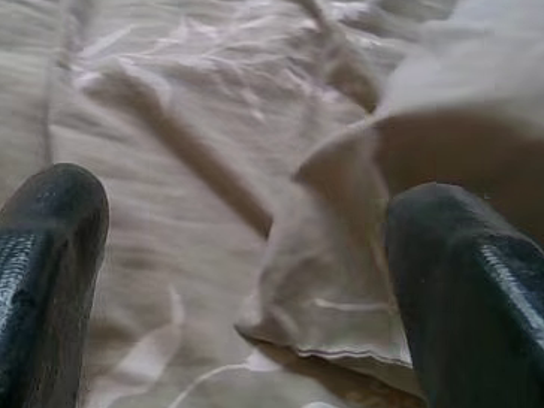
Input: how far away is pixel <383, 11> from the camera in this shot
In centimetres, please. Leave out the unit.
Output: 42.9
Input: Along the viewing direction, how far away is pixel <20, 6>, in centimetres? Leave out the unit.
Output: 37.8
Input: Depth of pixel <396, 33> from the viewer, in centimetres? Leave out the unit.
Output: 42.0
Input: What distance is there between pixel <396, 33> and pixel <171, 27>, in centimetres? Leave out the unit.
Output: 15.5
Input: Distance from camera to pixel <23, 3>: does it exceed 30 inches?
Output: No
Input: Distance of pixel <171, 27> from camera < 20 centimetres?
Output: No
